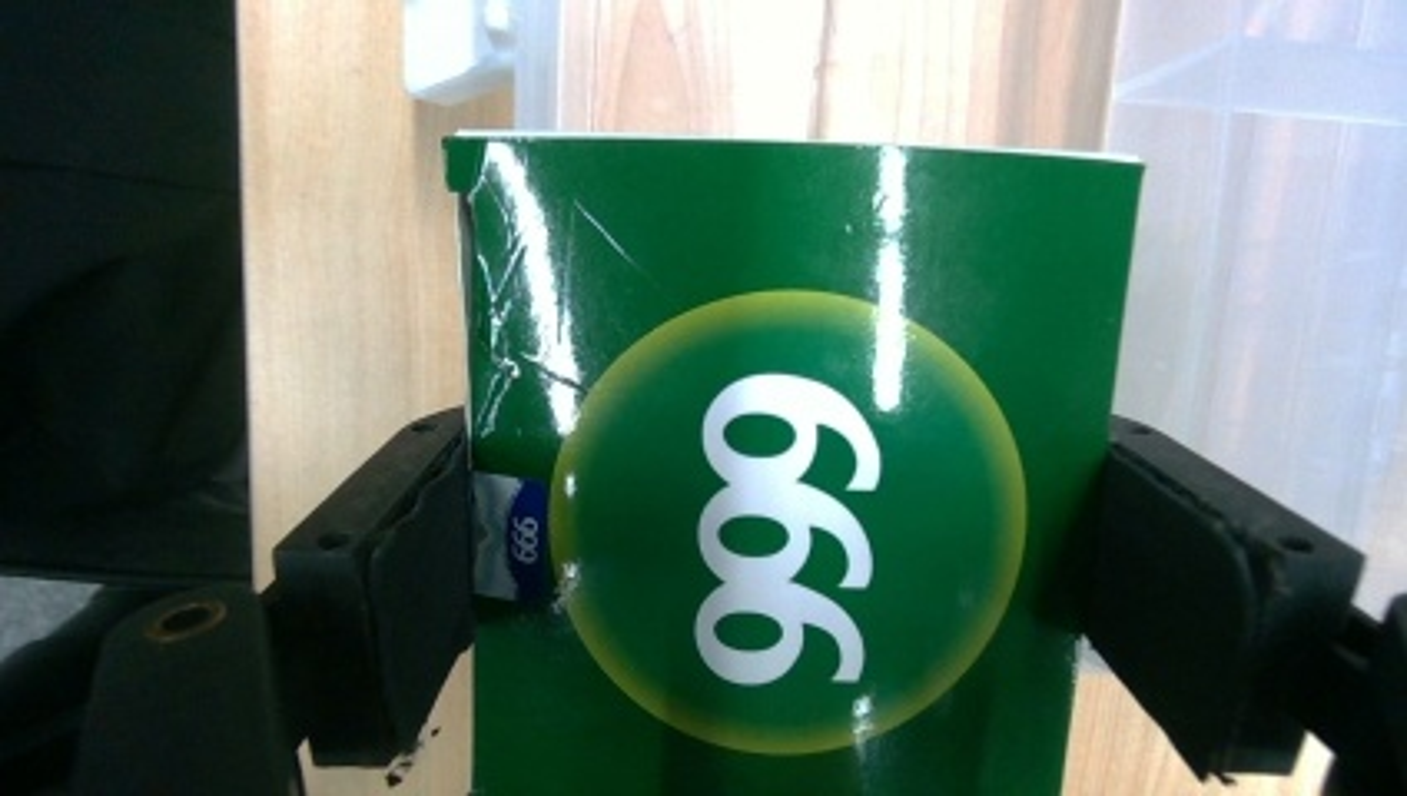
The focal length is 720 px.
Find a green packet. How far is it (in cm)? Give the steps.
Pixel: (794, 326)
Opposite edges: (476, 465), (1096, 465)
Size in pixels = 1096 - 476 = 620 px
Actual size: about 7.2 cm
Depth = focal length * actual size / size in pixels = 720 * 7.2 / 620 = 8.4 cm
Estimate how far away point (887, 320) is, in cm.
7.8
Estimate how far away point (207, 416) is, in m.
0.312
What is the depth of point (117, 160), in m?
0.253
